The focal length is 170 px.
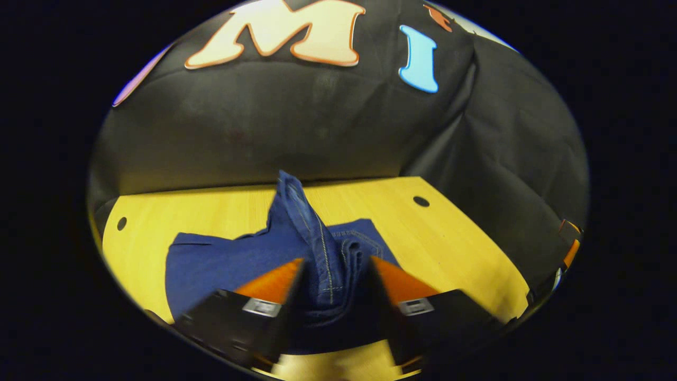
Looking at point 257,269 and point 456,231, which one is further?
point 456,231

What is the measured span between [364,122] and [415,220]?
274 mm

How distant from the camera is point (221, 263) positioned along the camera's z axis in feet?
0.554

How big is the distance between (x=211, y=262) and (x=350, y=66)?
1.470 ft

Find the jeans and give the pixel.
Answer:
(317, 248)

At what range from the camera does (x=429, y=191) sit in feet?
1.536

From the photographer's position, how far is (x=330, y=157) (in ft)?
1.224

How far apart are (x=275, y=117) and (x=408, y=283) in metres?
0.331

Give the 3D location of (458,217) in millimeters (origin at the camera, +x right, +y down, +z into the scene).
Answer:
(333, 74, 382)

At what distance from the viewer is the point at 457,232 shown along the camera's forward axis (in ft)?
1.085

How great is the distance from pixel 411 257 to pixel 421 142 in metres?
0.390

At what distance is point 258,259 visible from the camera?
0.622 feet

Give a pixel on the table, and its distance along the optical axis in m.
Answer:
(454,248), 0.284 m

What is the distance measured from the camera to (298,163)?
1.158ft

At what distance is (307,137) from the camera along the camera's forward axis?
0.322 metres

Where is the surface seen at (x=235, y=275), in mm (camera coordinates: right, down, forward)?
(-129, 117, 160)

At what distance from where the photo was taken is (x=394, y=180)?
1.593 feet

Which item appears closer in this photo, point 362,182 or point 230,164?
point 230,164

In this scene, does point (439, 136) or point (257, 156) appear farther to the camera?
point (439, 136)
